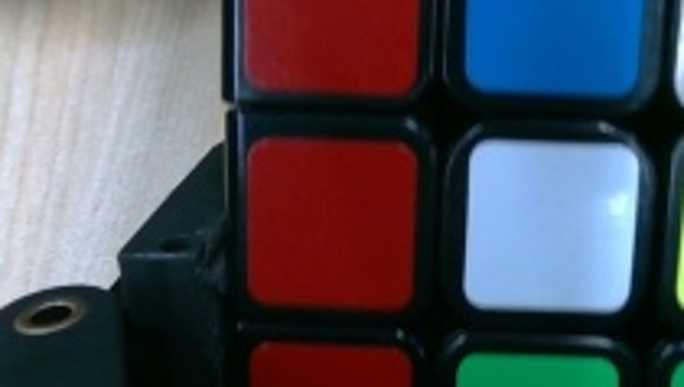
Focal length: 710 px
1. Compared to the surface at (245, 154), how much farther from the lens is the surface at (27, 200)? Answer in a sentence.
The surface at (27, 200) is more remote from the camera than the surface at (245, 154) by 8.1 cm.
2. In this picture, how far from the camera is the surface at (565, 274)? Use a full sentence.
The distance from the camera to the surface at (565, 274) comes out to 5.5 cm.
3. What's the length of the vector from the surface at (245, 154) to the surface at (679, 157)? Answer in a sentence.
Taking depth into account, the surface at (245, 154) and the surface at (679, 157) are 3.4 cm apart.
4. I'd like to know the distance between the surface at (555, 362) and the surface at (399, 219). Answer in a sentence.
A string stretched from the surface at (555, 362) to the surface at (399, 219) would measure 1.7 cm.
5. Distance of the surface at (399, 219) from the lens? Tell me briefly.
The depth of the surface at (399, 219) is 5.7 cm.
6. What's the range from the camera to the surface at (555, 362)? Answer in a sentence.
In this image, the depth of the surface at (555, 362) is roughly 5.5 cm.
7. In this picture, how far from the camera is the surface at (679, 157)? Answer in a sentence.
The distance from the camera to the surface at (679, 157) is 5.2 cm.
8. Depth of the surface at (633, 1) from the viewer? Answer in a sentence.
From the look of it, the surface at (633, 1) is 5.1 cm from the camera.
